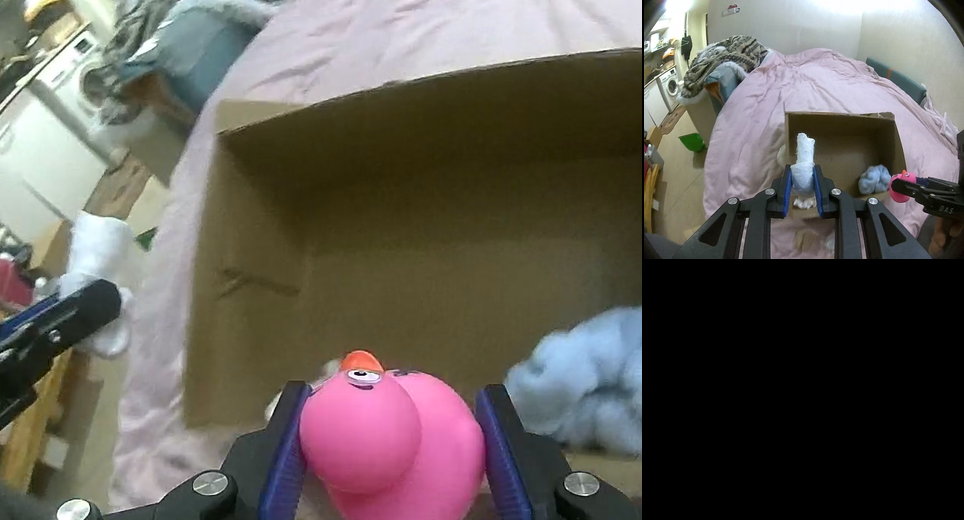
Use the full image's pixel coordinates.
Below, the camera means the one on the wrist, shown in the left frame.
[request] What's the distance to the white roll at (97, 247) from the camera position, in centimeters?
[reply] I'd estimate 19.5 cm.
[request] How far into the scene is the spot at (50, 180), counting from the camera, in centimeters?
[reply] Looks like 235.4 cm.
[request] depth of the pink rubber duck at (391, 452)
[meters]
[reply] That's 0.088 m.
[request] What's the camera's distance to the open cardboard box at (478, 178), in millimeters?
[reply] 291 mm or so.
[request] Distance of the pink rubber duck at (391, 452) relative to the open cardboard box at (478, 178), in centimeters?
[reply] I get 24.1 cm.
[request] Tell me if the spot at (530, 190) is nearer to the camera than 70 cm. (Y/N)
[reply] Y
